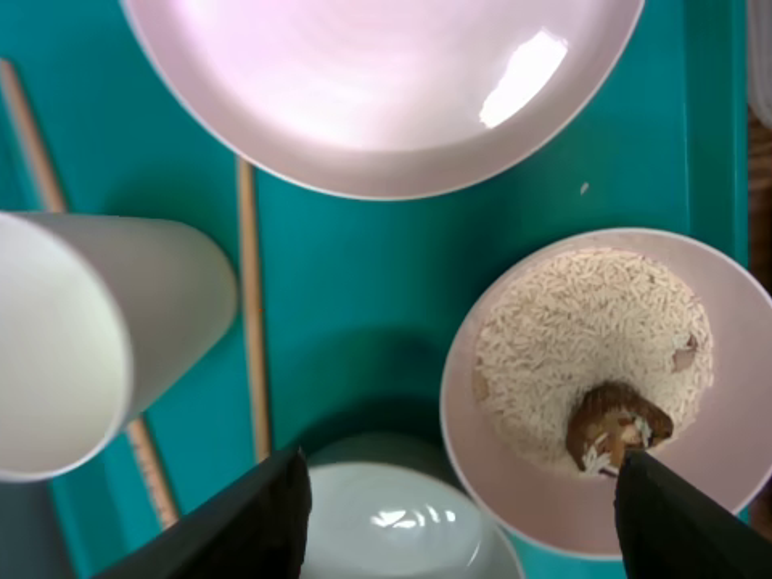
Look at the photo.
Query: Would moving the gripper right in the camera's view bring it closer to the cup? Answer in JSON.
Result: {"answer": "no"}
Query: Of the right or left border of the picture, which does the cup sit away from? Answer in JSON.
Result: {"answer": "right"}
